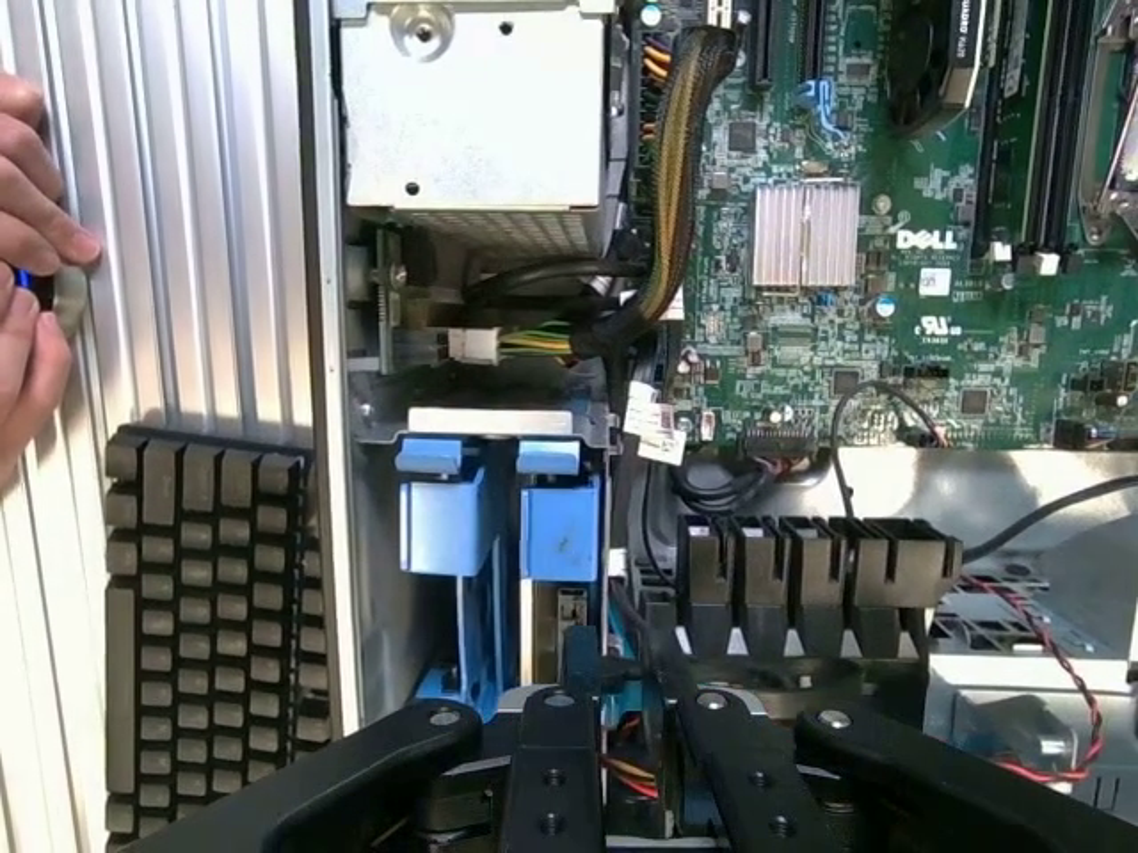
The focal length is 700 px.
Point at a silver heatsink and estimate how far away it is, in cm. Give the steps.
Pixel: (804, 231)
Opposite edges: (753, 234), (856, 234)
Span in pixels = 856 - 753 = 103 px
Physical span ≈ 4.3 cm
Depth = focal length * physical span / span in pixels = 700 * 4.3 / 103 = 29.2 cm
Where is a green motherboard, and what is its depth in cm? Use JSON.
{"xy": [889, 267], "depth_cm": 30.9}
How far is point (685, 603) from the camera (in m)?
0.26
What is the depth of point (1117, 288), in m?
0.30
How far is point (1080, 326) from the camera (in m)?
0.31
